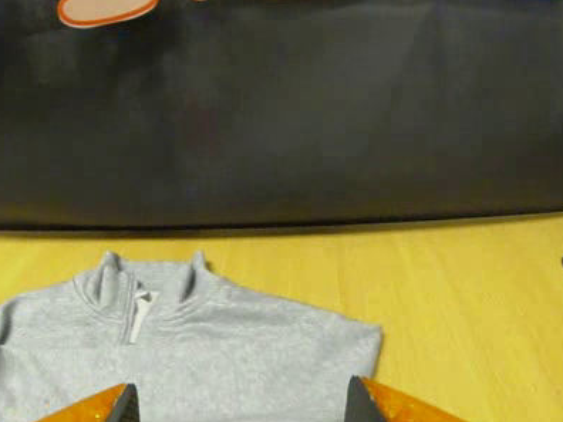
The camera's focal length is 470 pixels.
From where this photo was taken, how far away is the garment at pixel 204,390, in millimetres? roughly 352 mm
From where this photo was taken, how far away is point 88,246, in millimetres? roughly 588 mm
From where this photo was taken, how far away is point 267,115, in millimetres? roughly 529 mm
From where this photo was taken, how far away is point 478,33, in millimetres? roughly 487 mm
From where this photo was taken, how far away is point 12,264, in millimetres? roughly 541 mm
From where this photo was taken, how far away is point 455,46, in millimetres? roughly 494 mm
